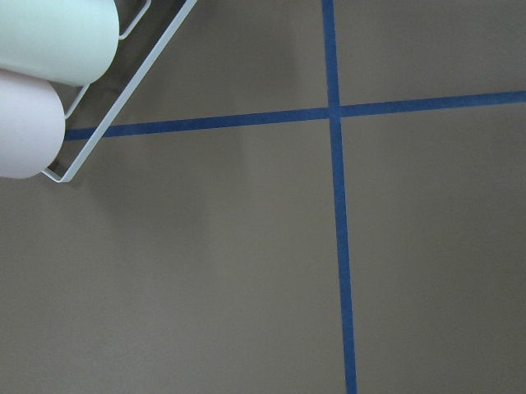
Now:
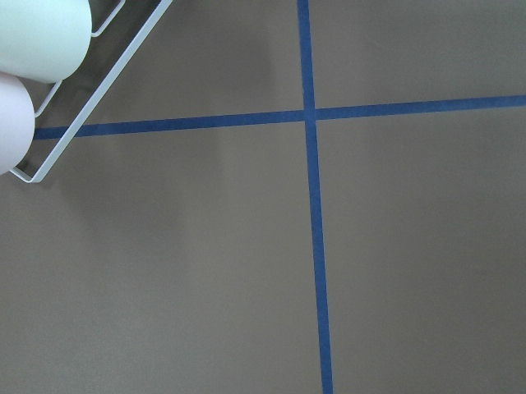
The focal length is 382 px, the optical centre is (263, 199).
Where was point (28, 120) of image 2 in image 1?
[58, 122]
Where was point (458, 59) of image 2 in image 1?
[488, 53]
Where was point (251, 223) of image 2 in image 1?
[275, 222]
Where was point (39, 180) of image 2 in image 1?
[69, 180]
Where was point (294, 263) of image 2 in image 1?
[318, 261]
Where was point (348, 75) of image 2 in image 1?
[373, 72]
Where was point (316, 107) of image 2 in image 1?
[341, 104]
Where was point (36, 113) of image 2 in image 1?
[66, 115]
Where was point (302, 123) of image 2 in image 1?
[327, 120]
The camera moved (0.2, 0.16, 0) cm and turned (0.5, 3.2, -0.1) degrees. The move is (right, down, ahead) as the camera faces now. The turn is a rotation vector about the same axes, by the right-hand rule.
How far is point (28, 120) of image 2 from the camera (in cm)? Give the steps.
Match in image 1: (58, 122)
Lens distortion: small
Without the rotation = (58, 122) rotated by (-0.5, -3.2, 0.1) degrees = (30, 123)
Parallax in y = 123 − 120 = 3 px, too small to triangulate
Depth ≈ 24.3 cm
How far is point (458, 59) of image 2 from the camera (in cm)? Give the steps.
Match in image 1: (488, 53)
Lens distortion: small
Without the rotation = (488, 53) rotated by (-0.5, -3.2, 0.1) degrees = (460, 62)
Parallax in y = 62 − 59 = 3 px, too small to triangulate
Depth ≈ 33.6 cm
